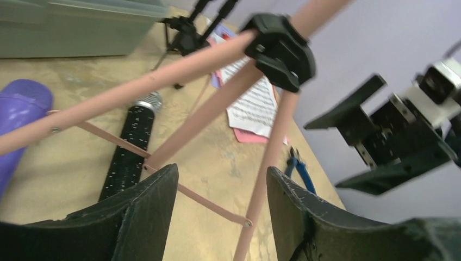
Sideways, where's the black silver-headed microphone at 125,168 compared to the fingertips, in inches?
4.8 in to the left
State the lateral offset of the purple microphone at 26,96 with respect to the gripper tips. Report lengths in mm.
206 mm to the left
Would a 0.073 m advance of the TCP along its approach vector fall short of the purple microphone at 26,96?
Yes
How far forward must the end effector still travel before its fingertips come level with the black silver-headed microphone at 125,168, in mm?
About 74 mm
